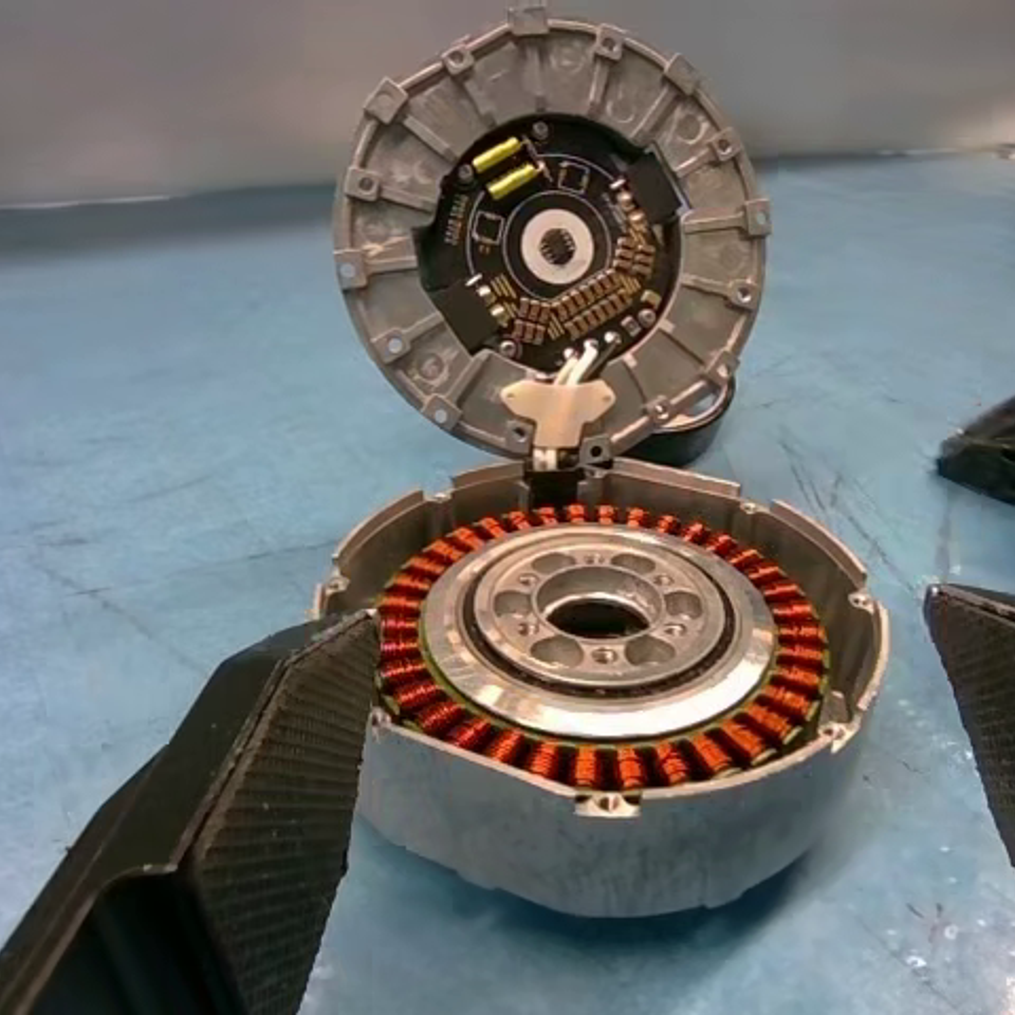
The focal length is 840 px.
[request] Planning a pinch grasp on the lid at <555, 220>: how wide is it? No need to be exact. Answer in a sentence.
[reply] The width across the lid at <555, 220> works out to 9 centimetres.
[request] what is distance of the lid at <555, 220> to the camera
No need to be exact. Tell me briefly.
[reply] The depth at the lid at <555, 220> is 17 centimetres.
